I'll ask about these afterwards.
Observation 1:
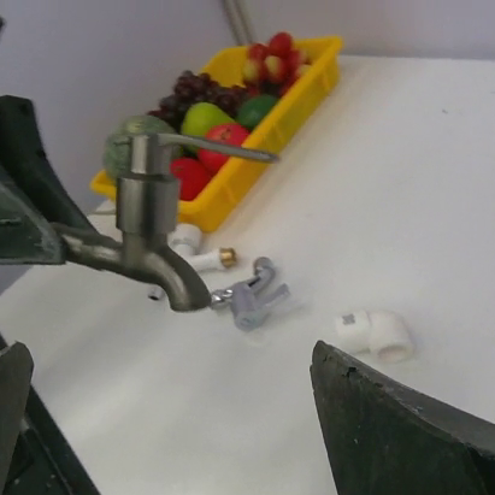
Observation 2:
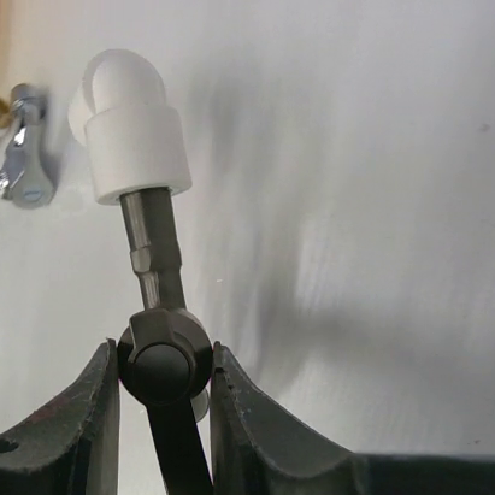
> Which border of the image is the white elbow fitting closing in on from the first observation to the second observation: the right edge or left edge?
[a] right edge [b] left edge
[b]
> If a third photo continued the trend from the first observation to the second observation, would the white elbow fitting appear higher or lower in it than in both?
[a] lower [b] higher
[b]
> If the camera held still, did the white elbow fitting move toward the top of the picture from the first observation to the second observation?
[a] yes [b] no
[a]
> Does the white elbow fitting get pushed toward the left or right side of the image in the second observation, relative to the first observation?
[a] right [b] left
[b]
